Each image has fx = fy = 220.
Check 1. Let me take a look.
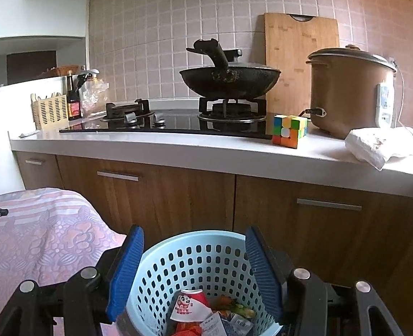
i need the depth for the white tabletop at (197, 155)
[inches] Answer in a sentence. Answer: The white tabletop at (197, 155) sits about 17.0 in away.
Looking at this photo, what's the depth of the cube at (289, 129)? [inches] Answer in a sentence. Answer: The cube at (289, 129) sits about 15.5 in away.
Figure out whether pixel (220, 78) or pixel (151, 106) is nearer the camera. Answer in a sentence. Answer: That would be pixel (220, 78).
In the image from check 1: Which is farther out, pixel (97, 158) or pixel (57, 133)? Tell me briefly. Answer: Pixel (57, 133), I'd say.
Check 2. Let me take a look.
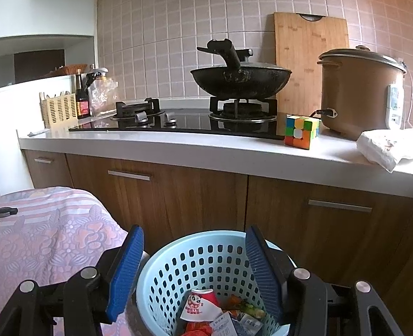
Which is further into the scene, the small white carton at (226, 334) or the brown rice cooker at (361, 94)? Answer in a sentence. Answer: That would be the brown rice cooker.
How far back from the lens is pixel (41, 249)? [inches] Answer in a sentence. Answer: Its depth is about 11.6 in.
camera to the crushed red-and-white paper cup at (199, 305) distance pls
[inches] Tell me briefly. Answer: Somewhere near 16.1 in.
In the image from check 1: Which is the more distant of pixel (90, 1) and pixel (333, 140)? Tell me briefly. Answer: Looks like pixel (90, 1).
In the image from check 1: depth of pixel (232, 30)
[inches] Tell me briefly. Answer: Estimated at 32.5 in.
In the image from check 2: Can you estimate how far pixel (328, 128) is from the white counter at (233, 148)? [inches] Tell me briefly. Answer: Around 14.2 in.
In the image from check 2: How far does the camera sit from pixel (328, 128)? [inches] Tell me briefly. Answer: Approximately 22.6 in.
